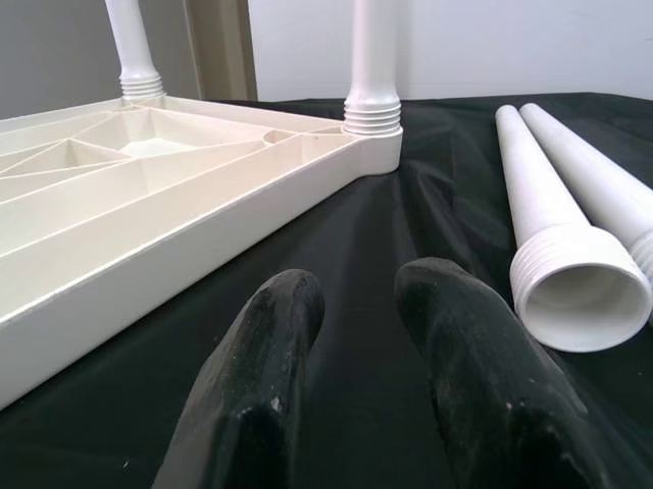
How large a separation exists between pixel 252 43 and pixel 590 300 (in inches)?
20.78

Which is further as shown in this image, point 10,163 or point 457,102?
point 457,102

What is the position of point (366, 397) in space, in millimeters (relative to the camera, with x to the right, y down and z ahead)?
(13, 52, 134)

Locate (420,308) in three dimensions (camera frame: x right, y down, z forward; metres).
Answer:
(0.019, 0.015, 0.085)

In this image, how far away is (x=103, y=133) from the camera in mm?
395

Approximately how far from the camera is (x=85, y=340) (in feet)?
0.536

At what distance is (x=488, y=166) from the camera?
325 mm

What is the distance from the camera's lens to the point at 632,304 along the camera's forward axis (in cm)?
15.6

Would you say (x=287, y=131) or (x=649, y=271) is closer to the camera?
(x=649, y=271)

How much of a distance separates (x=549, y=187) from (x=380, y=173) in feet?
0.453

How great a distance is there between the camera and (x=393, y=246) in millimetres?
233

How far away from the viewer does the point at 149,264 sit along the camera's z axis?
18.1cm

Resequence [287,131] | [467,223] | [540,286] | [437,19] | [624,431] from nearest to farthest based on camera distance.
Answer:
[624,431], [540,286], [467,223], [287,131], [437,19]

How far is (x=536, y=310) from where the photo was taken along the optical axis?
0.547ft

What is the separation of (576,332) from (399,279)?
101 millimetres

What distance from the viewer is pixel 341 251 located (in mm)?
231

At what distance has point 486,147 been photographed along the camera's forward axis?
36.3 centimetres

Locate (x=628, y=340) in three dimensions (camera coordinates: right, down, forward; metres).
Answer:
(0.115, 0.040, 0.157)

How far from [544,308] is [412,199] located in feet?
0.430

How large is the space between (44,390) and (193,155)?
19.4cm

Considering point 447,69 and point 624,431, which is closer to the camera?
point 624,431

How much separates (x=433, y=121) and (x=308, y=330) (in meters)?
0.410

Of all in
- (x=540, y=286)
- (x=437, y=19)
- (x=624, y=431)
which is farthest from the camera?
(x=437, y=19)
